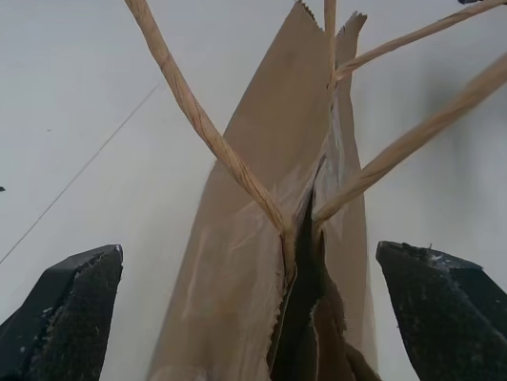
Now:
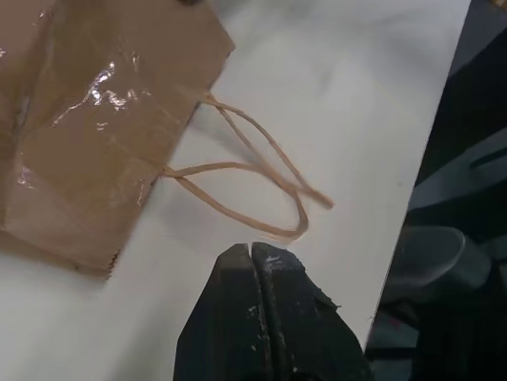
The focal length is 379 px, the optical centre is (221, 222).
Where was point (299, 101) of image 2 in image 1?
[470, 218]
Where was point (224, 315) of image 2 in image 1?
on the gripper
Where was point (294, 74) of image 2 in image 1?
[446, 187]
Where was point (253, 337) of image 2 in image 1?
on the gripper
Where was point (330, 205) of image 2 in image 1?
out of view
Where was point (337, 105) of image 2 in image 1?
[506, 210]
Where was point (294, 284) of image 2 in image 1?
on the gripper
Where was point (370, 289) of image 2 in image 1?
out of view
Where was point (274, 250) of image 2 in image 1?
on the gripper
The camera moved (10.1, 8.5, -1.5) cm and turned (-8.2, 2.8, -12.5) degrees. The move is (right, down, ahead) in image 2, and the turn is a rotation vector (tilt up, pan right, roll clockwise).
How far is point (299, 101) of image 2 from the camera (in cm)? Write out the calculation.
Match in image 1: (470, 218)
Lens distortion: small
With the camera's turn undone = (470, 218) rotated by (8.2, -2.8, 12.5) degrees = (446, 216)
Shift in x = 446 - 299 = 147 px
Pixels from centre = 446 - 221 = 225 px
Depth = (focal length × move right - pixels from centre × move ahead) / shift = (379 × 10.1 - 225 × (-1.5)) / 147 = (3827.9 - (-337.5)) / 147 = 4165.4 / 147 = 28.3 cm
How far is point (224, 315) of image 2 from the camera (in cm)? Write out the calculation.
Match in image 1: it moves with the camera, so can't triangulate
Depth ≈ 6.5 cm
